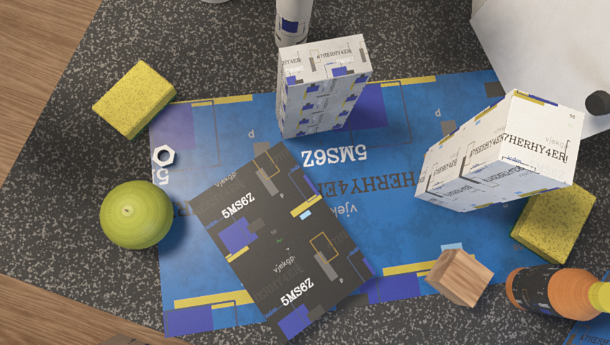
In the actual world, the nut at 160,152 is how far from the sponge at 552,222? (Unit: centimetres)
Answer:
about 52.2 cm
Any idea how far the point at 542,272 is from the bottle at 558,292? (Unit: centimetres)
Answer:
about 4.4 cm
Which of the nut at 160,152 and the bottle at 558,292 is at the greater distance from the camera?
Answer:
the nut
